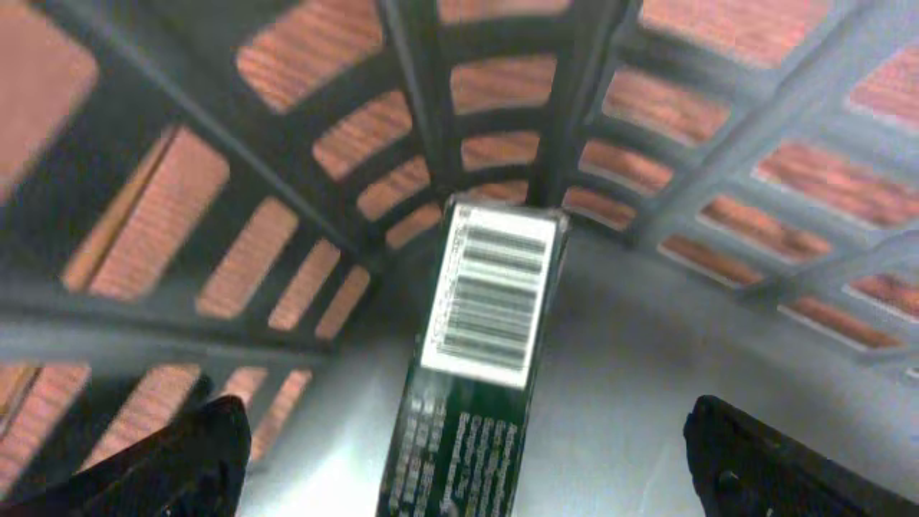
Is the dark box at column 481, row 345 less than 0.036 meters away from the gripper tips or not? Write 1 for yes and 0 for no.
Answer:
1
